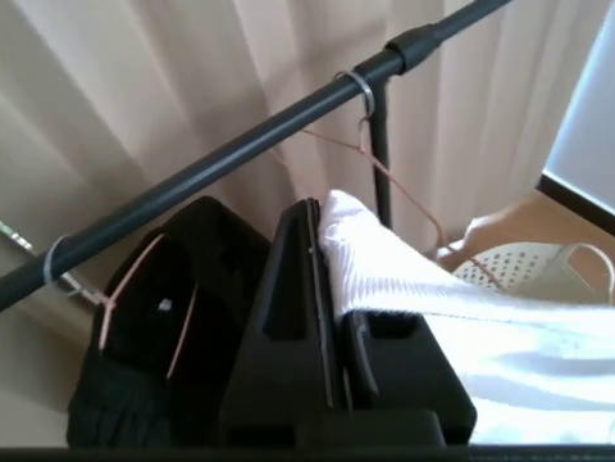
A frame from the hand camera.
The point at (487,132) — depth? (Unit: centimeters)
Depth: 112.9 centimeters.
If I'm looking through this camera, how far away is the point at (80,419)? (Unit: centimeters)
The point at (80,419) sits about 36.1 centimeters away.
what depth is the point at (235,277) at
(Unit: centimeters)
Estimated at 57.7 centimeters.
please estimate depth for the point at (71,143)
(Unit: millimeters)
It's roughly 520 millimeters from the lens.
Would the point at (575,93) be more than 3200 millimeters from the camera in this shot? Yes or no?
No.
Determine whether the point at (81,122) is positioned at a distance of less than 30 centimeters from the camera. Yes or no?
No.
